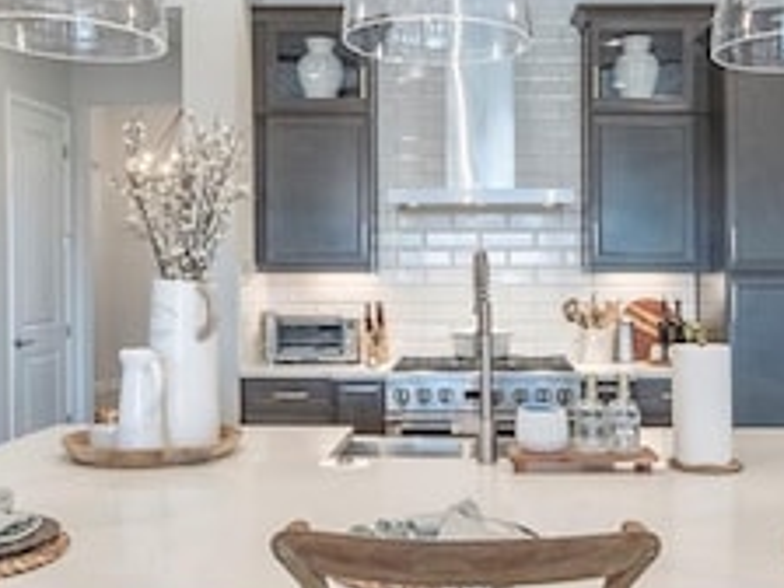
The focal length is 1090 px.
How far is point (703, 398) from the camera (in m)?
2.40
